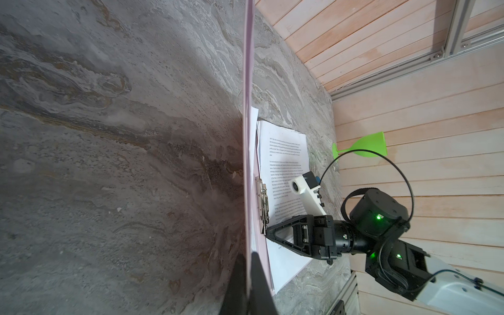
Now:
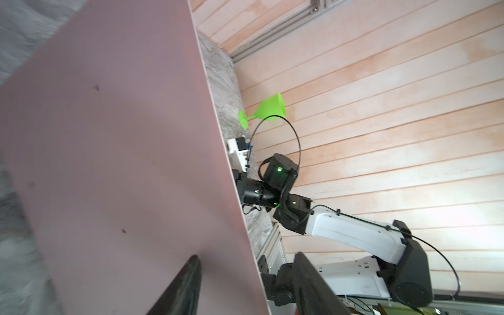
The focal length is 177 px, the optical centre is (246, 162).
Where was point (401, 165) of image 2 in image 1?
out of view
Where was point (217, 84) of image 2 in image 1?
[320, 116]
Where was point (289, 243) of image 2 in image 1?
[367, 303]
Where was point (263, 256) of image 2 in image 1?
[342, 300]
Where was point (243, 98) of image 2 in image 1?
[336, 133]
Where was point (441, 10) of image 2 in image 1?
out of view
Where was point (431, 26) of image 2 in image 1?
out of view
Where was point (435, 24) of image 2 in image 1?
out of view
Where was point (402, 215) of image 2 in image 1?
out of view
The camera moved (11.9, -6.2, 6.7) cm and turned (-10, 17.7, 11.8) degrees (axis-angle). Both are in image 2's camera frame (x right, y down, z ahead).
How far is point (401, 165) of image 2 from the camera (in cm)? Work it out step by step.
Same point in image 1: out of view, so can't triangulate
Depth ≈ 63.1 cm
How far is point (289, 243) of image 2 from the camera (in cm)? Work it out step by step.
Same point in image 1: (367, 303)
Lens distortion: small, but non-square pixels can throw off triangulation
Depth ≈ 83.8 cm
